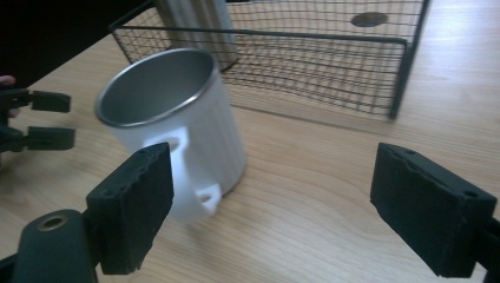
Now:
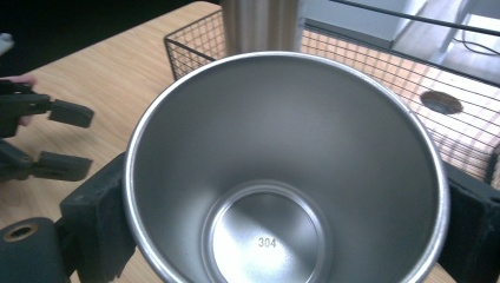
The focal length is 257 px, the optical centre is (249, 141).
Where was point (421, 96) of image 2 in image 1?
[351, 21]
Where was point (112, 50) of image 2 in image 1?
[79, 64]
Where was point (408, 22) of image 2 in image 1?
out of view
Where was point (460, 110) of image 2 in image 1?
[384, 21]
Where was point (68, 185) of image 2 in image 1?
[53, 166]
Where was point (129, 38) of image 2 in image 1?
[93, 52]
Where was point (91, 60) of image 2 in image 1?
[62, 77]
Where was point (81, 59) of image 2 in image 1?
[53, 78]
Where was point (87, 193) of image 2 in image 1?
on the gripper
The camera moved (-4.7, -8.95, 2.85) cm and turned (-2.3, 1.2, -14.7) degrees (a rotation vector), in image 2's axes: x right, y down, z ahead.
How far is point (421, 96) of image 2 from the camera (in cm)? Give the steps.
Same point in image 1: (351, 21)
Lens distortion: small
Without the rotation = (351, 21) rotated by (2.3, -1.2, 14.7) degrees = (375, 39)
Parallax in y = 39 - 96 = -57 px
Pixels from centre = 39 - 141 = -102 px
Depth = (focal length * move down - pixels from centre * move ahead) / parallax = (257 * (-8.95) - (-102) * 2.85) / (-57) = (-2300.15 - (-290.7)) / (-57) = -2009.45 / (-57) = 35.3 cm
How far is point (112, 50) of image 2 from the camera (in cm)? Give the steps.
Same point in image 1: (79, 64)
Lens distortion: small
Without the rotation = (79, 64) rotated by (2.3, -1.2, 14.7) degrees = (96, 9)
Parallax in y = 9 - 50 = -41 px
Pixels from centre = 9 - 141 = -132 px
Depth = (focal length * move down - pixels from centre * move ahead) / parallax = (257 * (-8.95) - (-132) * 2.85) / (-41) = (-2300.15 - (-376.2)) / (-41) = -1923.95 / (-41) = 46.9 cm
